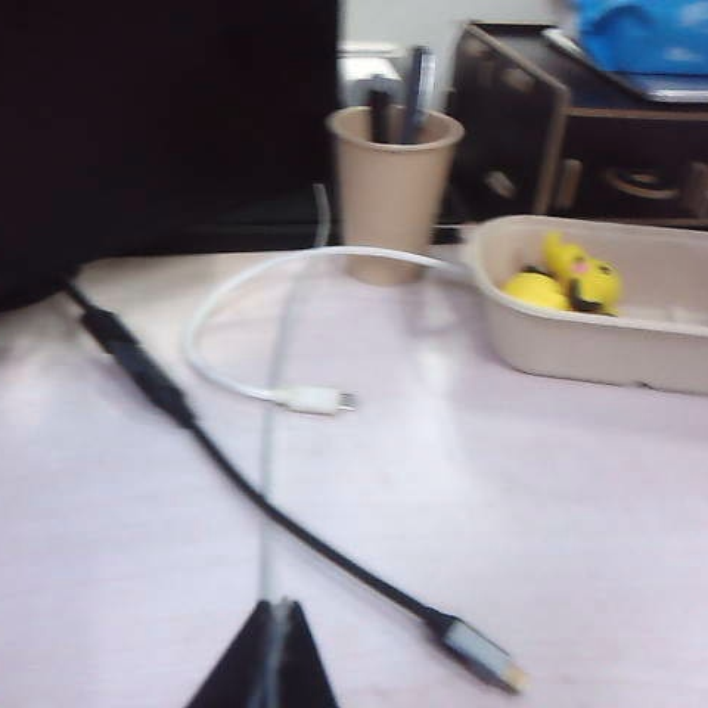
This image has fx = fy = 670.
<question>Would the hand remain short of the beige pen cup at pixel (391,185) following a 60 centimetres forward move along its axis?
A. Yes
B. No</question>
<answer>B</answer>
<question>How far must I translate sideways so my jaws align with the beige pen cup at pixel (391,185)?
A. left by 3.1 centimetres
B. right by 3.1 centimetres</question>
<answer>B</answer>
